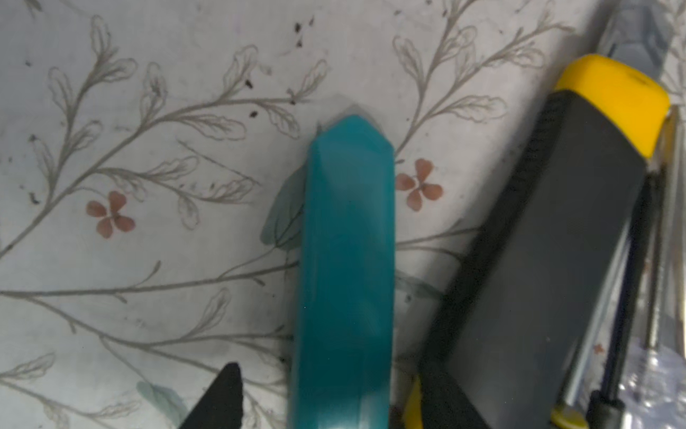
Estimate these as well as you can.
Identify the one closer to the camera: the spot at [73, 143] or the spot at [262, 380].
the spot at [73, 143]
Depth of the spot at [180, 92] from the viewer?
92 mm
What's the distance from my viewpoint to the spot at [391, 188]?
99 mm
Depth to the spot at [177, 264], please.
102 mm
